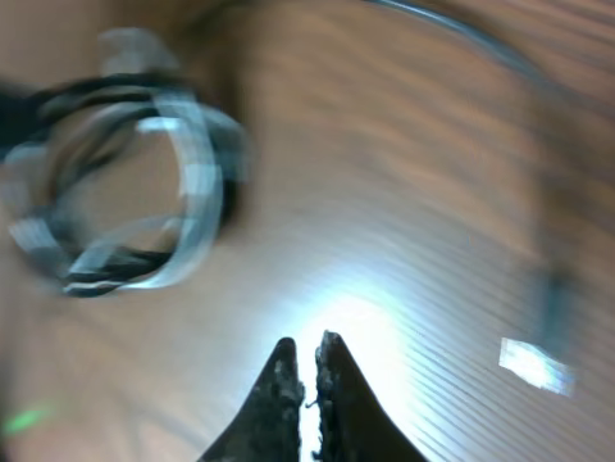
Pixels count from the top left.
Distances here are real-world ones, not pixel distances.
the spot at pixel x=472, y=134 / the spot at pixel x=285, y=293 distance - 0.117 meters
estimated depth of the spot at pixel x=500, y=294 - 0.169 meters
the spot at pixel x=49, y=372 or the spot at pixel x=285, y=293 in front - the spot at pixel x=285, y=293
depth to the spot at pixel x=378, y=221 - 0.193 meters
